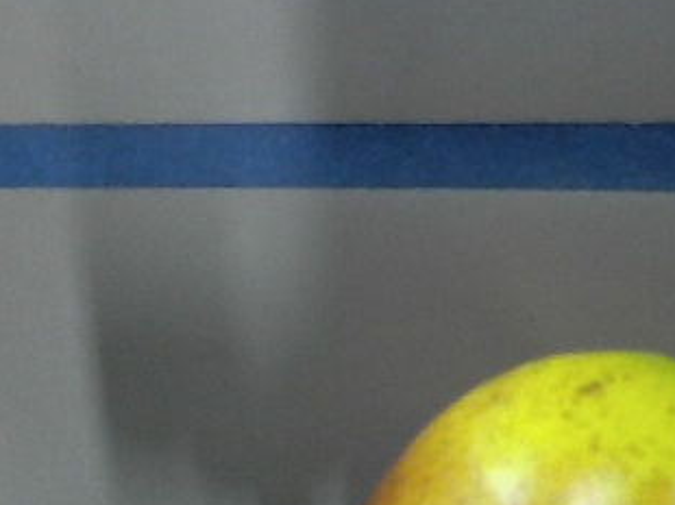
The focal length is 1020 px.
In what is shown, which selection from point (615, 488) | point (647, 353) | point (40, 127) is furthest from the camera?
point (40, 127)

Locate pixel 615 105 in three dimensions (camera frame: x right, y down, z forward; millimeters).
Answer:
(41, -22, 149)

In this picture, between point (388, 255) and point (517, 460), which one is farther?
point (388, 255)

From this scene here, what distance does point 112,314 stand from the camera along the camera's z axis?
169 mm

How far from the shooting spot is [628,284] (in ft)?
0.506

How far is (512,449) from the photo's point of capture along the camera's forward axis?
0.127 metres

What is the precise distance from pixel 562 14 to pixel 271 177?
0.050 metres

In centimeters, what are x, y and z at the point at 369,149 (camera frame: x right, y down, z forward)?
(0.5, -1.6, 15.7)

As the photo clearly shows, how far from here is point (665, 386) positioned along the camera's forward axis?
13.2 cm

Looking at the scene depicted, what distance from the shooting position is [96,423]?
17.4 centimetres

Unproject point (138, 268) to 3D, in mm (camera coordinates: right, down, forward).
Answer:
(-32, 3, 167)

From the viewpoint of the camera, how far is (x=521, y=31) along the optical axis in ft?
0.491

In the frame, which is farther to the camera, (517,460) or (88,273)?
(88,273)

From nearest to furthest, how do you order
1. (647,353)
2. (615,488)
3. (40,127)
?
1. (615,488)
2. (647,353)
3. (40,127)

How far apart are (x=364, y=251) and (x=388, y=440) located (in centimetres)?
3.2

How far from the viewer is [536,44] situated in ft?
0.491

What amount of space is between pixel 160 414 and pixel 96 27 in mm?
62

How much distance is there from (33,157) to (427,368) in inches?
2.77

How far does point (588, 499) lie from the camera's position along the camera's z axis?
0.394 ft

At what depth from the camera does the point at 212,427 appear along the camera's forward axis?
0.171m

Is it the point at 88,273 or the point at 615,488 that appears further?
the point at 88,273
